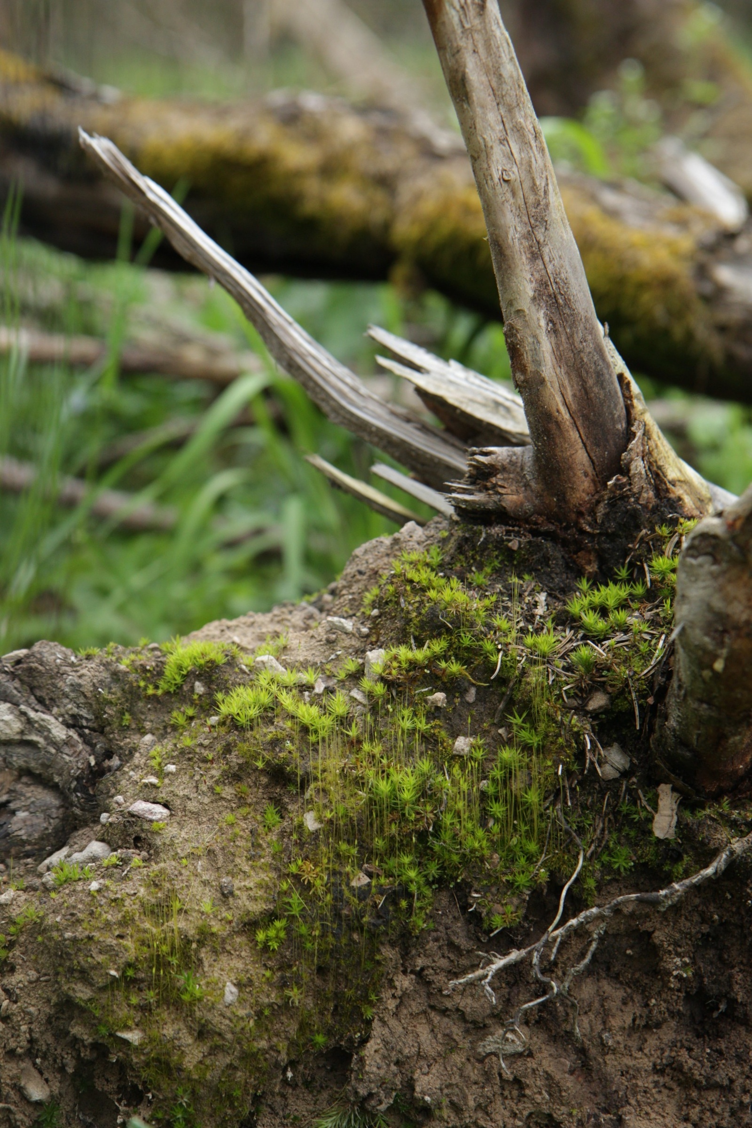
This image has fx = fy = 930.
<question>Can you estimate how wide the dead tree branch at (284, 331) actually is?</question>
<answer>0.018 metres</answer>
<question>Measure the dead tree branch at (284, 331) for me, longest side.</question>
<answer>0.246 metres</answer>
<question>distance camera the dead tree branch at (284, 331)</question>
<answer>0.460 metres</answer>
